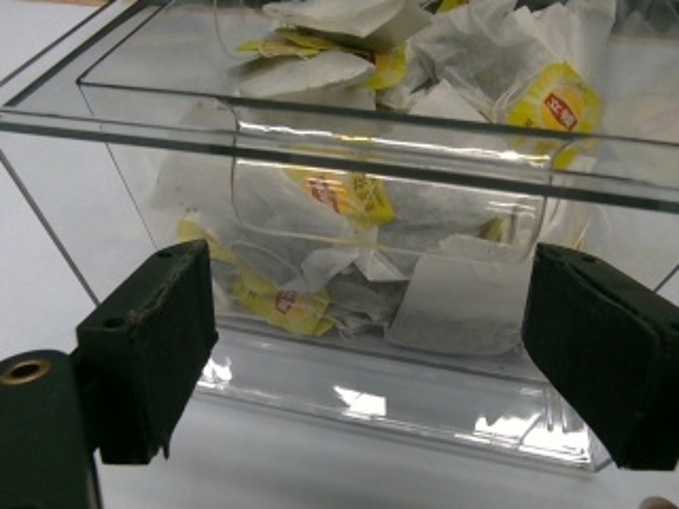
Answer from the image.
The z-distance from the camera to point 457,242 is 12.5 centimeters.
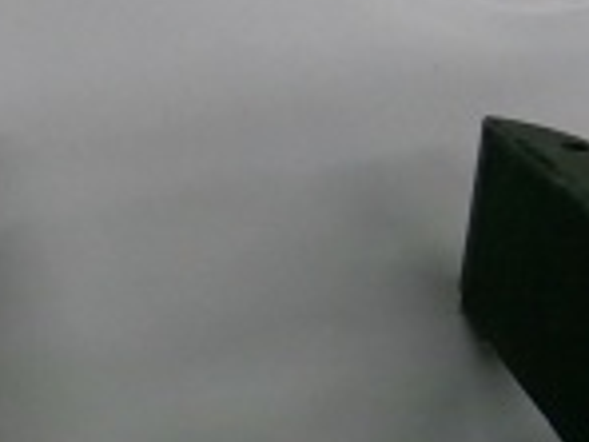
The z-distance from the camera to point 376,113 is 18.4 centimeters.
